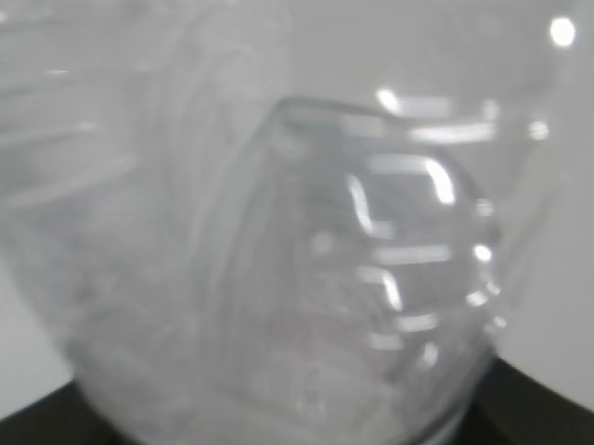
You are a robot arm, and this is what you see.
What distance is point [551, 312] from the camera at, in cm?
21.9 centimetres
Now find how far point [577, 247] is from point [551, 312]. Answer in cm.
3.7 centimetres
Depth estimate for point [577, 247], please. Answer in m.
0.229 metres
